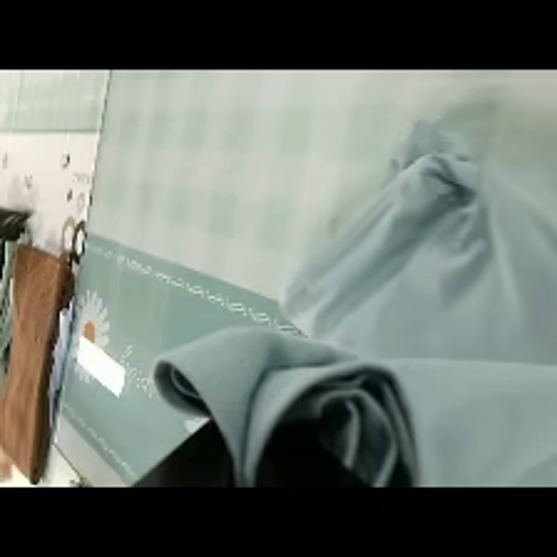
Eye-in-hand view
Q: What's the depth to the surface at (234, 177)?
a. 10.4 in
b. 14.9 in
c. 7.3 in
d. 21.3 in
A: d.
Q: What's the depth to the surface at (361, 98)?
a. 7.3 in
b. 16.7 in
c. 11.1 in
A: b.
Q: What's the depth to the surface at (145, 461)?
a. 25.5 in
b. 8.2 in
c. 14.5 in
d. 4.7 in
A: a.
Q: What's the depth to the surface at (414, 123)?
a. 9.9 in
b. 15.3 in
A: b.
Q: What's the depth to the surface at (461, 103)?
a. 25.1 in
b. 14.3 in
A: b.
